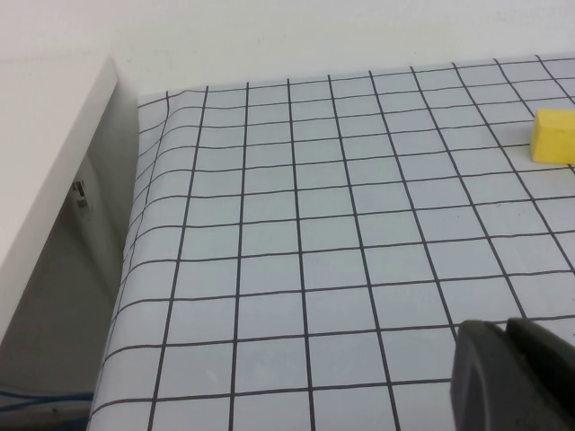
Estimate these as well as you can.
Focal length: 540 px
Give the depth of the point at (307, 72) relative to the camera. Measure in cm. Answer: Its depth is about 67.6 centimetres.
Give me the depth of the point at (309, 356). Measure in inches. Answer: Maybe 14.4 inches.
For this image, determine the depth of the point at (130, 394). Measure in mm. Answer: The point at (130, 394) sits about 353 millimetres away.
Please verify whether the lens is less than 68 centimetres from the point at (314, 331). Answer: Yes.
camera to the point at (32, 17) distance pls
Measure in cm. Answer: Approximately 61.7 centimetres.
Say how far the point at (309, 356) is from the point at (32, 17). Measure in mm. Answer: Around 505 millimetres.
